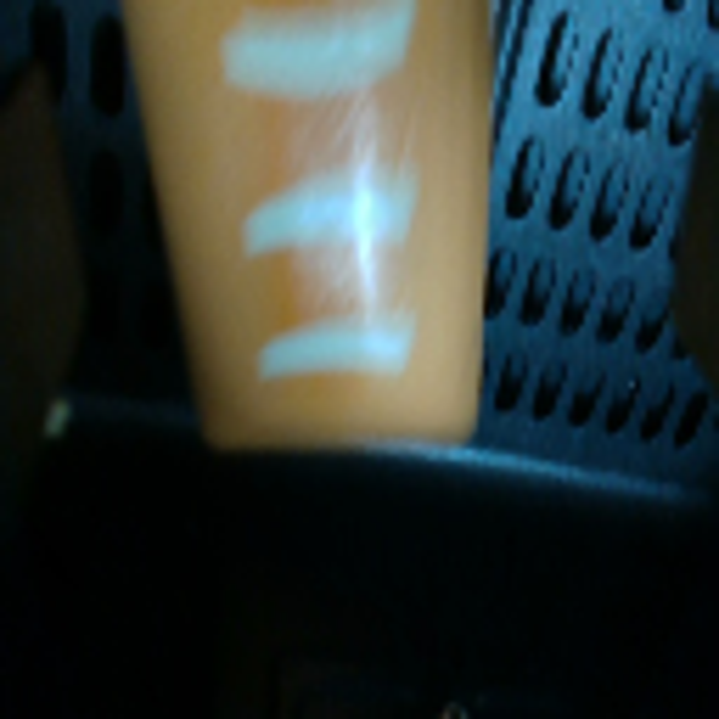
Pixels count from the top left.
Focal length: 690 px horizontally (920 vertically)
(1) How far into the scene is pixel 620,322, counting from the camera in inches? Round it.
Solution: 7 inches.
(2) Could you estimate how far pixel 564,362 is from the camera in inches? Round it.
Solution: 7 inches.
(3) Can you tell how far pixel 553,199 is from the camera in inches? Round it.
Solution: 7 inches.
